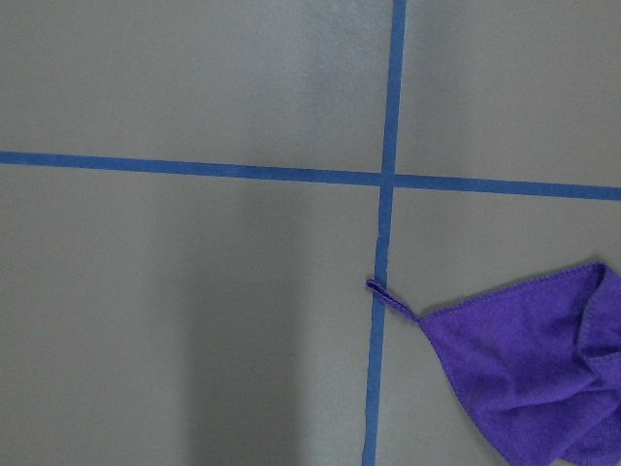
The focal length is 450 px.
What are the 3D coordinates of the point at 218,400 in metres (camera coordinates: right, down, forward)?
(-0.072, 0.131, 0.348)

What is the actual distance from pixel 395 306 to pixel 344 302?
0.038 meters

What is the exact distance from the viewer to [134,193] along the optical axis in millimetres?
357

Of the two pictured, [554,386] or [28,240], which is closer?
[554,386]

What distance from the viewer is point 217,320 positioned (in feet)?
1.149

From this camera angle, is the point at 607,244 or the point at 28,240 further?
the point at 28,240

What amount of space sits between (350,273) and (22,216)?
26.7 centimetres

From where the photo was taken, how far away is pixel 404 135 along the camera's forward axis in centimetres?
34.8

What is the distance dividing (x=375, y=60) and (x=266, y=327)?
8.85 inches

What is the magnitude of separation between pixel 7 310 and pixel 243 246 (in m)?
0.197

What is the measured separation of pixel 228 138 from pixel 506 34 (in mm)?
231

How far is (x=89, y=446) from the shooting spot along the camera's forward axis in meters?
0.352

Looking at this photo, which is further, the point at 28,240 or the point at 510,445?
the point at 28,240

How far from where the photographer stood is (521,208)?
0.342 meters

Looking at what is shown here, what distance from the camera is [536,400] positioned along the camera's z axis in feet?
1.073

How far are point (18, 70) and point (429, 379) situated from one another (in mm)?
410

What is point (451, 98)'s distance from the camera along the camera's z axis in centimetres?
34.7

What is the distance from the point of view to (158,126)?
35.8cm

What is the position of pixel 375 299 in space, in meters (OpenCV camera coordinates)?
(0.049, 0.052, 0.345)

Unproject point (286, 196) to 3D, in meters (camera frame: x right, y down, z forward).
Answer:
(-0.020, -0.027, 0.351)

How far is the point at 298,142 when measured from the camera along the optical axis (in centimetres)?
35.2
